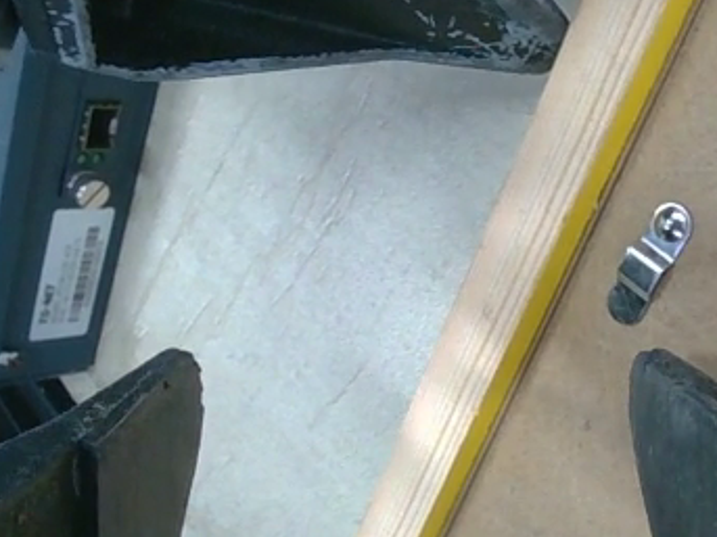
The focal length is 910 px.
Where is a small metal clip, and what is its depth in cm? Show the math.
Pixel: (651, 255)
Edge pixels: (615, 317), (680, 205)
Span in pixels = sqrt((680 - 615)^2 + (317 - 205)^2) = 129 px
Real span: about 2.3 cm
Distance = focal length * real span / span in pixels = 910 * 2.3 / 129 = 16.2 cm
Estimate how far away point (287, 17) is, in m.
0.15
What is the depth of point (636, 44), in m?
0.14
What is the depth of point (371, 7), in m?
0.15
